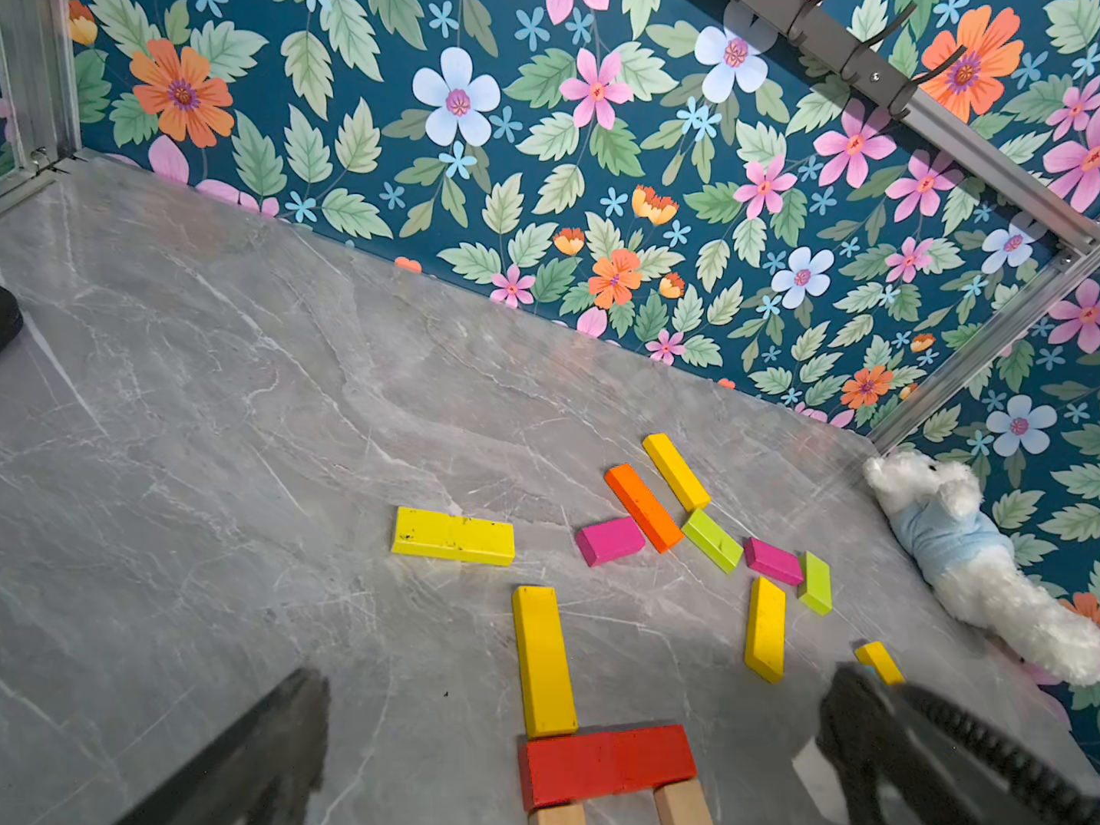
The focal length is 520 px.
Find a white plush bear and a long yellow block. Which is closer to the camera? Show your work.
White plush bear: at (928, 490), depth: about 64.3 cm
Long yellow block: at (441, 536), depth: about 37.2 cm
Comparison: 37.2 < 64.3
Closer: long yellow block
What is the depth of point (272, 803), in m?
0.074
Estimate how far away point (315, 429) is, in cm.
40.2
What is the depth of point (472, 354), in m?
0.556
